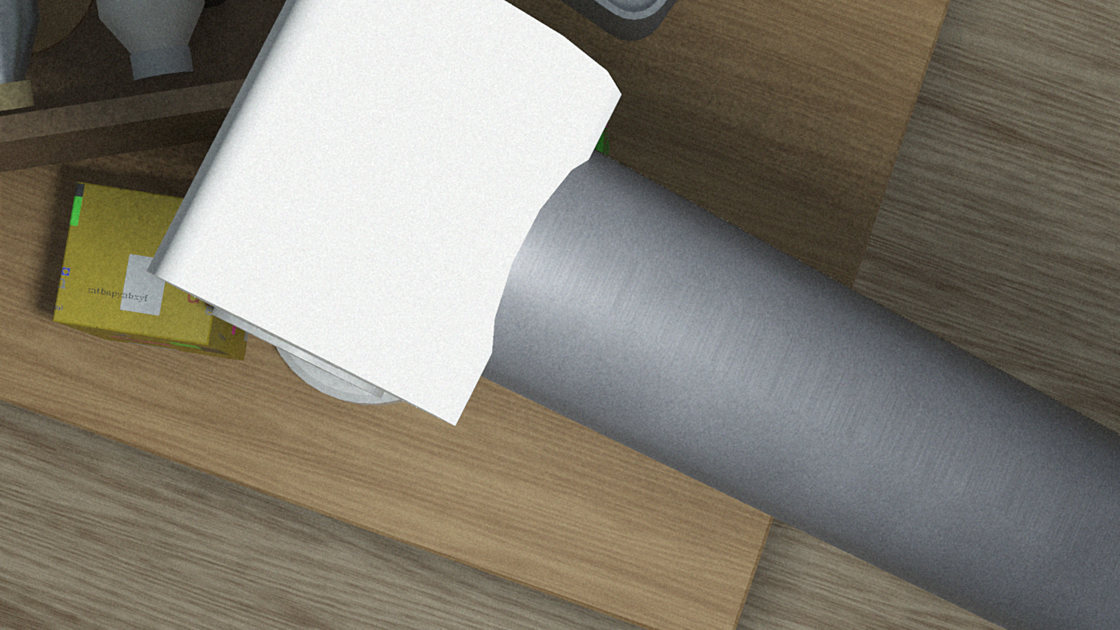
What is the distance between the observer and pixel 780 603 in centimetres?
171.9

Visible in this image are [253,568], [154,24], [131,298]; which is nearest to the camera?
[131,298]

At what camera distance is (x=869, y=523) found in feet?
1.773

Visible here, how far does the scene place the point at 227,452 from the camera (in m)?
1.079

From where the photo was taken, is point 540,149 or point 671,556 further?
point 671,556

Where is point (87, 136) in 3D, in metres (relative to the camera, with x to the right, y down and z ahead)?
(-0.234, -0.089, 1.035)

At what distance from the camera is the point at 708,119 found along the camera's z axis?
1095 mm

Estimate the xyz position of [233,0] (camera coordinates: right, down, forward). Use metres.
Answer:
(-0.172, -0.165, 1.097)

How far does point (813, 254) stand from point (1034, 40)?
749mm

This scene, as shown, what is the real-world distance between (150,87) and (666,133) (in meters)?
0.271

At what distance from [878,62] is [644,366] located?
2.062 ft

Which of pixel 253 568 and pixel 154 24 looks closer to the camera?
pixel 154 24

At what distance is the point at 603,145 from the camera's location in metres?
1.005

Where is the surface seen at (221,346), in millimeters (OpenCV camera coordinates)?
(-163, 15, 1006)

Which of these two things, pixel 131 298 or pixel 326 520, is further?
pixel 326 520

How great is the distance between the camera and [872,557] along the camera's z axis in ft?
1.830

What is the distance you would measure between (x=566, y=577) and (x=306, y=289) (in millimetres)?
631

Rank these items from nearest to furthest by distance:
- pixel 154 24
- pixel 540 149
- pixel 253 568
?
pixel 540 149, pixel 154 24, pixel 253 568

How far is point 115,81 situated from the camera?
109.3 cm

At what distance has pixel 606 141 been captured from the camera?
1006mm

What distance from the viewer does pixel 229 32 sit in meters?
1.095

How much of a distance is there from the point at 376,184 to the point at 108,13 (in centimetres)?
61.2

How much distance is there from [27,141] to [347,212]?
605mm
